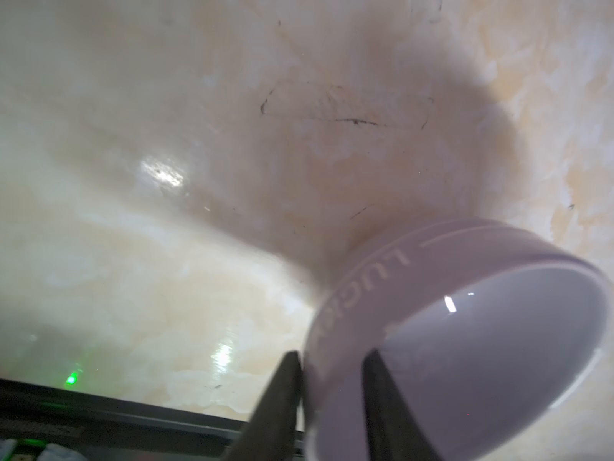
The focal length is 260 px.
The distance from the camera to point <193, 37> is 8.3 cm.
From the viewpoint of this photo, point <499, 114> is 11.0 cm away.
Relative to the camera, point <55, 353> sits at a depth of 13.1 cm.
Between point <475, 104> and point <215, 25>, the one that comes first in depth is point <215, 25>.
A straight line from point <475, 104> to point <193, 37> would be 11.3 cm long.
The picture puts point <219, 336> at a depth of 14.3 cm.
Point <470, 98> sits 10.4 cm from the camera.
